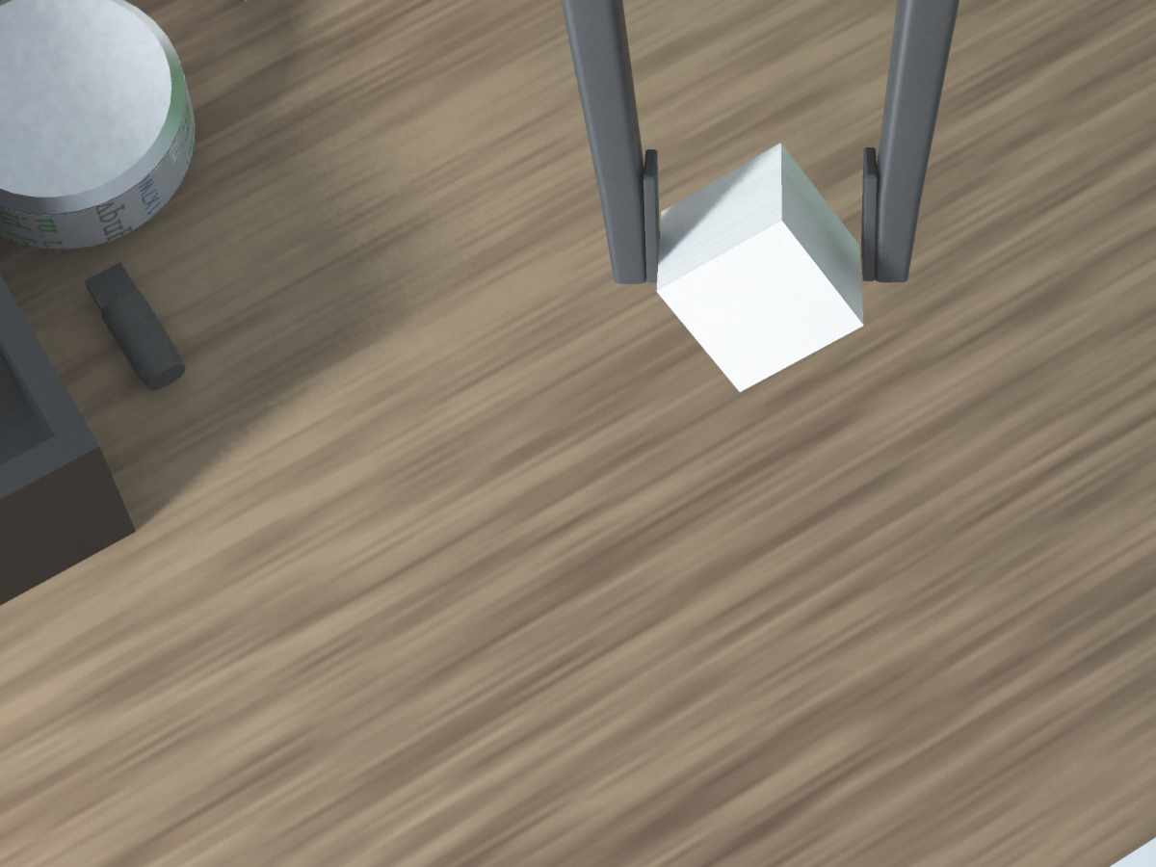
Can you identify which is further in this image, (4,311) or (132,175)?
(132,175)

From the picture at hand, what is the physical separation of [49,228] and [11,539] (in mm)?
119

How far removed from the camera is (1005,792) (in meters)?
0.82

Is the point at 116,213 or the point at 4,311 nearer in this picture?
the point at 4,311

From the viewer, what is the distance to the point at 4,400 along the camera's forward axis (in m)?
0.86

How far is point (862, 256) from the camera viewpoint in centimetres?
51.7

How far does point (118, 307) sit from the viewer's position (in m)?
0.86

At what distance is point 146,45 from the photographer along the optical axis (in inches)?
34.29

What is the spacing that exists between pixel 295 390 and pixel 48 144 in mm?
113

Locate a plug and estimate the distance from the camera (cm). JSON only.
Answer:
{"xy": [136, 328], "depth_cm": 85.7}

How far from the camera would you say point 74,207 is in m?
0.85

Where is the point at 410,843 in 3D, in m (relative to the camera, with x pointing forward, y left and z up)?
(0.809, 0.051, -0.126)

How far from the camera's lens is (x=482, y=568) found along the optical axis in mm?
842

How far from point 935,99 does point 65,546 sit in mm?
415

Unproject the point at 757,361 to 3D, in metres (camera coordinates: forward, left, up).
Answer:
(0.519, -0.035, 0.014)

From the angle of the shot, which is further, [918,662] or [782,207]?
[918,662]

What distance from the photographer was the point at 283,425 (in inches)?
33.83

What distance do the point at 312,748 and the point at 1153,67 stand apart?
373 millimetres
